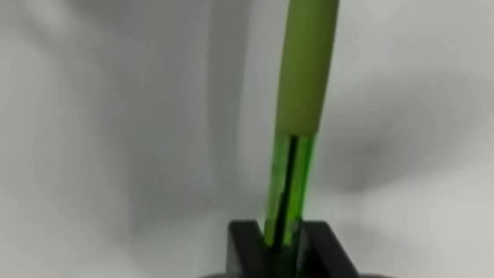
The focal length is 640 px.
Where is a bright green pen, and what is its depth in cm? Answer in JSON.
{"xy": [313, 2], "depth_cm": 14.3}
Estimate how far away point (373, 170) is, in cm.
20.9
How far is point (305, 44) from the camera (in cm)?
14.8
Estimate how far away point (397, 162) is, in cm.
20.8
